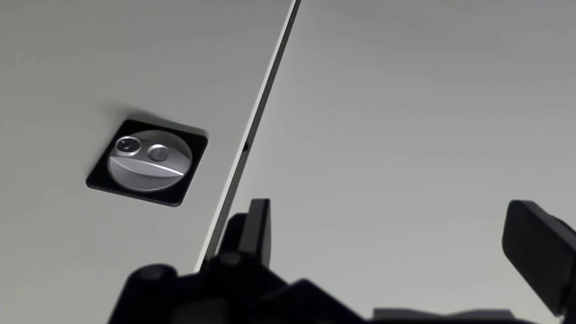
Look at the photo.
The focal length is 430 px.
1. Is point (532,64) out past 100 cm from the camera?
No.
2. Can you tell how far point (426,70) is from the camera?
59 cm.
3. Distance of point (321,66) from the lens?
56 cm.
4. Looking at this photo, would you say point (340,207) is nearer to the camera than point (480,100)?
Yes.
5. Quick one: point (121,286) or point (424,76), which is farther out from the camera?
Point (424,76).
